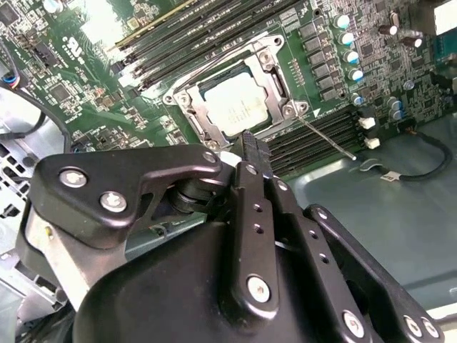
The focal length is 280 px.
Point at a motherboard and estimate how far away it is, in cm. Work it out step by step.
Position in the image: (136, 73)
Edge pixels: (26, 88), (450, 88)
Span in the image = 450 - 26 = 424 px
Real span ~ 32.4 cm
Distance from the camera = focal length * real span / span in the image = 280 * 32.4 / 424 = 21.4 cm
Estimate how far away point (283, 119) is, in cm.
23.1
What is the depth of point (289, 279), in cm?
7.9
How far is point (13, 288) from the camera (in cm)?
22.6
